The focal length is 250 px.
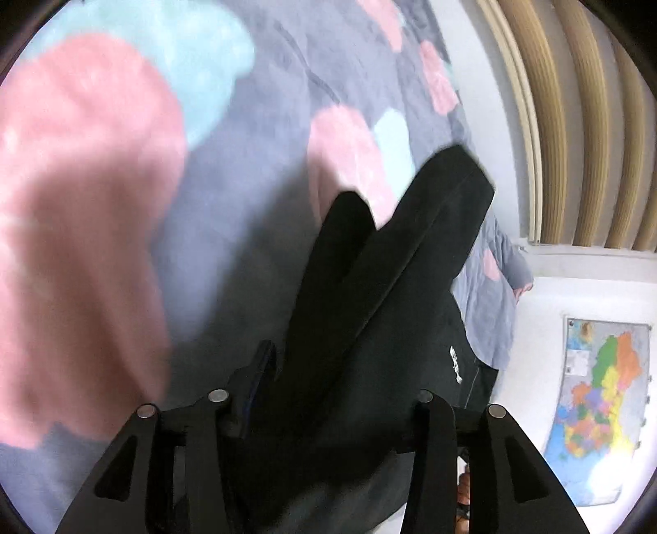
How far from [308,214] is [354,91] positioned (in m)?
0.181

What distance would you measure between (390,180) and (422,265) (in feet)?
0.766

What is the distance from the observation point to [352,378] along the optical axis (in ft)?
0.310

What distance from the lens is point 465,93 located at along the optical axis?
22.10 inches

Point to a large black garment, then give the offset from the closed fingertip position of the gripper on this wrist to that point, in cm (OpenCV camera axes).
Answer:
(394, 295), offset (3.2, -2.7, -2.0)

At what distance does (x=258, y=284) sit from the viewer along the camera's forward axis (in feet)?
0.538

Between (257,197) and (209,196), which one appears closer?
(209,196)

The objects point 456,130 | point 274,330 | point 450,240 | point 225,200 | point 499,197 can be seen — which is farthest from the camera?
point 499,197

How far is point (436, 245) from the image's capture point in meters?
0.120

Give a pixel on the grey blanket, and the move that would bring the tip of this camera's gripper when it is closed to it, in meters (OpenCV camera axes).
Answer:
[246,173], offset (-0.051, -0.105, 0.023)

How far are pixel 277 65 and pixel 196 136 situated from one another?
10.9 cm

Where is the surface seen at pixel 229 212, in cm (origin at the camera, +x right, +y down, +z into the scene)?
(-5.8, -4.1, 14.7)

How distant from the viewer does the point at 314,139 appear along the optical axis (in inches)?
7.94

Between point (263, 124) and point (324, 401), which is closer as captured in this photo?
point (324, 401)

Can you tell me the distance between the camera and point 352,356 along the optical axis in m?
0.099

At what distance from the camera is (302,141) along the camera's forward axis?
0.626ft

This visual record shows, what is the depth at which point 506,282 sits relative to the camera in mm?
842

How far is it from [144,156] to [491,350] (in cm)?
96.7

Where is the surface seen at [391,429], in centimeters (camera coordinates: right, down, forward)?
(2.6, 5.7, 8.3)

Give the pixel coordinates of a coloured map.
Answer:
[599, 410]
